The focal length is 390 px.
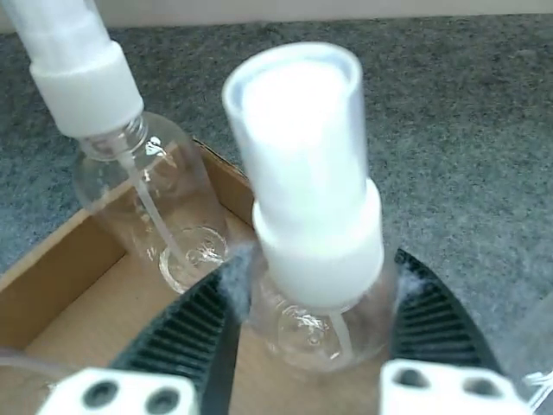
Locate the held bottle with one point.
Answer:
(315, 324)

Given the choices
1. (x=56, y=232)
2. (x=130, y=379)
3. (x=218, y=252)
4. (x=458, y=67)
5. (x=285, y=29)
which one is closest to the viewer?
(x=130, y=379)

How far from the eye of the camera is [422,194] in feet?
0.694

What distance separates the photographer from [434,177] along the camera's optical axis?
0.709ft

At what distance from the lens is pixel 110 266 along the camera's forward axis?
0.199 m

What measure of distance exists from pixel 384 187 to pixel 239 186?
0.275ft

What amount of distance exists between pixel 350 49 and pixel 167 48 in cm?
13.0

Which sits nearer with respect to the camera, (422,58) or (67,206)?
(67,206)

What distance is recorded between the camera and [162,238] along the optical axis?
5.65 inches

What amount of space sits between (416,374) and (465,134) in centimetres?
19.1

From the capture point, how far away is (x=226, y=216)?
0.208 metres

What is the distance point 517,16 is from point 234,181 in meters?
0.244

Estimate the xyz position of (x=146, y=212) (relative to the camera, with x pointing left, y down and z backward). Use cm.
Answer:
(4.3, 0.2, -13.0)

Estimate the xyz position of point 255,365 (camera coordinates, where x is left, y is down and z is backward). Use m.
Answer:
(0.009, 0.070, -0.173)

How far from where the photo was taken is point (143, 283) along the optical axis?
195 mm

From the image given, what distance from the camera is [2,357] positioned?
169 millimetres

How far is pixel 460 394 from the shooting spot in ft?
0.224

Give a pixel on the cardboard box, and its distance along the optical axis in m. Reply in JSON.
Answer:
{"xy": [53, 294], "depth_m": 0.178}

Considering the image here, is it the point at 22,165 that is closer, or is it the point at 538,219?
the point at 538,219
